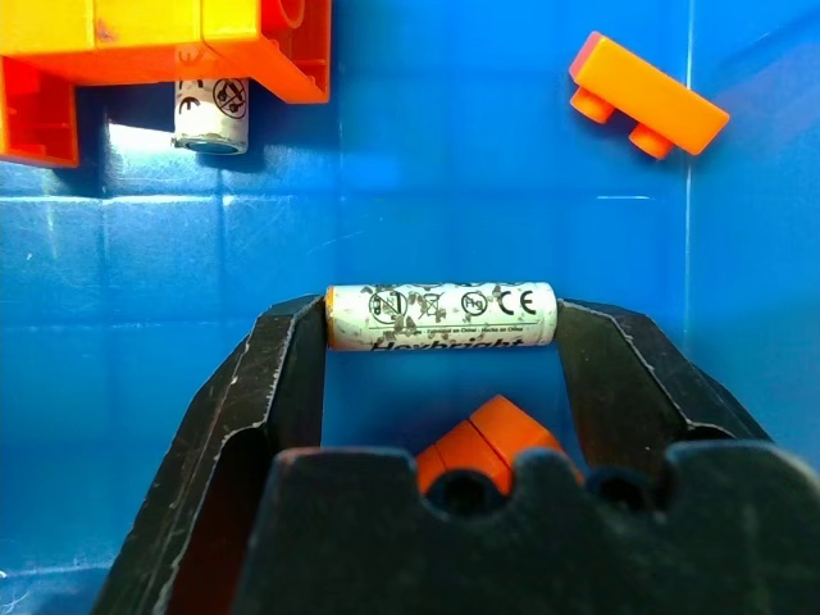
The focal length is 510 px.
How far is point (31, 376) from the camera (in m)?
0.111
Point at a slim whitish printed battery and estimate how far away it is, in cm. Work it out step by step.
Location: (440, 317)
Opposite edges: (326, 319), (557, 312)
Apparent size = √((557 - 326)² + (319 - 312)²) = 231 px
Physical size ≈ 4.9 cm
Distance = focal length × physical size / apparent size = 510 × 4.9 / 231 = 10.8 cm
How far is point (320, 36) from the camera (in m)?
0.103
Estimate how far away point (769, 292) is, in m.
0.097
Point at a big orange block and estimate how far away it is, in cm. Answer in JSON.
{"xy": [167, 39], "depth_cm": 7.8}
